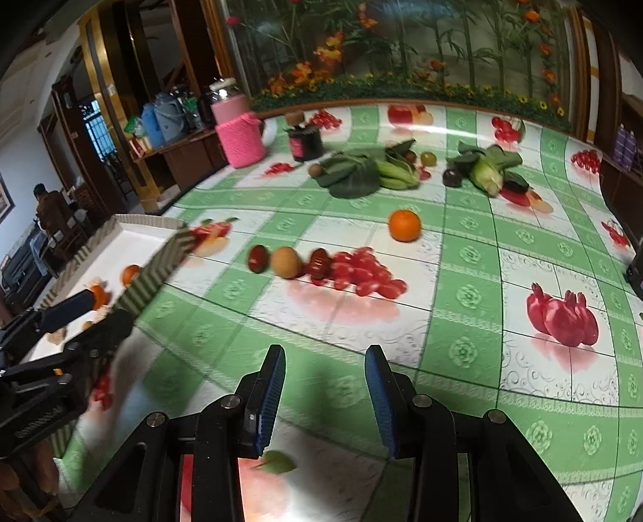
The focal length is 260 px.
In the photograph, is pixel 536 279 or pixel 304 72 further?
pixel 304 72

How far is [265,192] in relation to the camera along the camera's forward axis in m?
0.356

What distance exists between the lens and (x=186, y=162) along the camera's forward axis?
137.2 cm

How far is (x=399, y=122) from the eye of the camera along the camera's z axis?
1.433 ft

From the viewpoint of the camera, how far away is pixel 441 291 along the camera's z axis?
18.2 centimetres

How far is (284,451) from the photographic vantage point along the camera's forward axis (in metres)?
0.115

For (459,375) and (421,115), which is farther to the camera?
(421,115)

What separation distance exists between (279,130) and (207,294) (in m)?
0.489

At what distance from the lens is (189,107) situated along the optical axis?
1250mm

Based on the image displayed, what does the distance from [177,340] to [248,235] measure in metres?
0.140

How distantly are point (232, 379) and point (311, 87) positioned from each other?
1.322 m

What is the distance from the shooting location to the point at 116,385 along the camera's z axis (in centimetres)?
15.8

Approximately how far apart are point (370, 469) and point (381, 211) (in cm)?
24.0

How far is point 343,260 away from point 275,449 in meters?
0.159

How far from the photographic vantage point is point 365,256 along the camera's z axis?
0.223 m

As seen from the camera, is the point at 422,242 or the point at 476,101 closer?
the point at 422,242

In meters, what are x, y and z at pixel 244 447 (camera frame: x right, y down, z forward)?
(-0.022, 0.051, 0.055)

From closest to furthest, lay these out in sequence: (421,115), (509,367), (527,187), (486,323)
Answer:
(509,367) < (486,323) < (527,187) < (421,115)

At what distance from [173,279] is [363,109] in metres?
0.465

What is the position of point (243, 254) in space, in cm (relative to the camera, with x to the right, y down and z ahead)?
(-8.1, -0.7, 25.7)

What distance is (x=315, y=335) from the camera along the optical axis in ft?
0.571

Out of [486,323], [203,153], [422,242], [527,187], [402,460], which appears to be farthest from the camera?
[203,153]

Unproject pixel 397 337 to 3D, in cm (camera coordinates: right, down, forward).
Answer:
(5.2, 5.0, 16.1)
